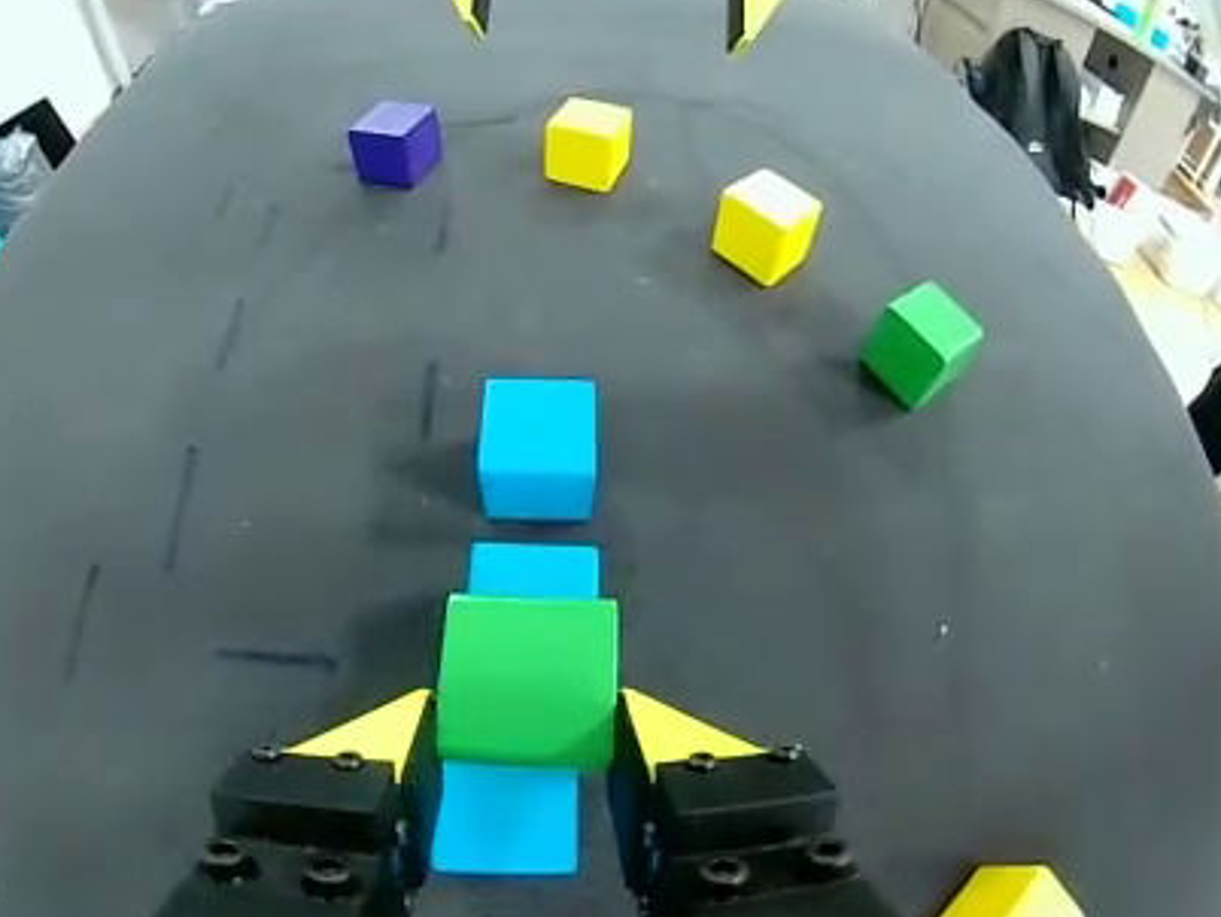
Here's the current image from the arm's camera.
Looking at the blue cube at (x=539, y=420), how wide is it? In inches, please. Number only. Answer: 1.2
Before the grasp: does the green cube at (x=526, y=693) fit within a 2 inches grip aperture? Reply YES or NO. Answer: YES
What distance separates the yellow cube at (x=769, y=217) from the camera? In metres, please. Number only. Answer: 0.211
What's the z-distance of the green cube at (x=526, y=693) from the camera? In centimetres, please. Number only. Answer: 9.9
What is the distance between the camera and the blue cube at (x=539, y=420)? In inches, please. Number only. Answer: 6.7
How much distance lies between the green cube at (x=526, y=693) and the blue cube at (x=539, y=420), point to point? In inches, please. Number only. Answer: 3.4
